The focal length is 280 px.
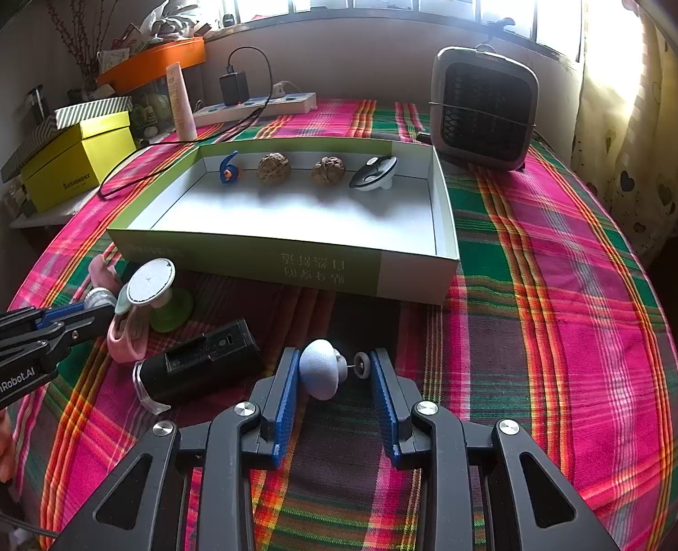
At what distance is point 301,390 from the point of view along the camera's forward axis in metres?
0.118

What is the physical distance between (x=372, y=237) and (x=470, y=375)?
0.108 metres

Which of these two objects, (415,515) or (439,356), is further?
(439,356)

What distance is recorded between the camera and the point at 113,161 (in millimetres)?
357

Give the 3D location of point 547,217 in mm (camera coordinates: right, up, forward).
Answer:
(202, 58, 208)

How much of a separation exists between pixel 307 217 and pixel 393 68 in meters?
0.502

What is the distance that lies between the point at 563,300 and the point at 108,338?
28.7 cm

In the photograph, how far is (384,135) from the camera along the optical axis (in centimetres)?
31.2

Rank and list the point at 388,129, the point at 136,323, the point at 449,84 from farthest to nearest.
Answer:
the point at 388,129, the point at 449,84, the point at 136,323

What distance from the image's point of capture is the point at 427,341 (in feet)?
0.437

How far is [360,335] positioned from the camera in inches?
5.41

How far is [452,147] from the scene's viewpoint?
0.261 metres

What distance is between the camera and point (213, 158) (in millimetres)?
258

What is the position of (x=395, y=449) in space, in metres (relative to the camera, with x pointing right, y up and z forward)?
(0.016, -0.048, 0.065)

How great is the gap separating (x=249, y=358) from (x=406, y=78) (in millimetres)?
614

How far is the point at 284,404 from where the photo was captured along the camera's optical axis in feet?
0.266

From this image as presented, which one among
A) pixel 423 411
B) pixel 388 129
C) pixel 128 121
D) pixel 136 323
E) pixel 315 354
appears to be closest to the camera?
pixel 423 411

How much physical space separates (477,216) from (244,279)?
18.4 centimetres

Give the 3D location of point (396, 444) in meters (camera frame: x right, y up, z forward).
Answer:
(0.017, -0.048, 0.067)

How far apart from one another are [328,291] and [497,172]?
24.6 cm

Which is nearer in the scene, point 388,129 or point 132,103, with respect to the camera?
point 388,129

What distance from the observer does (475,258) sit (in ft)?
0.561

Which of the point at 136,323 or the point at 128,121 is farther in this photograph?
the point at 128,121
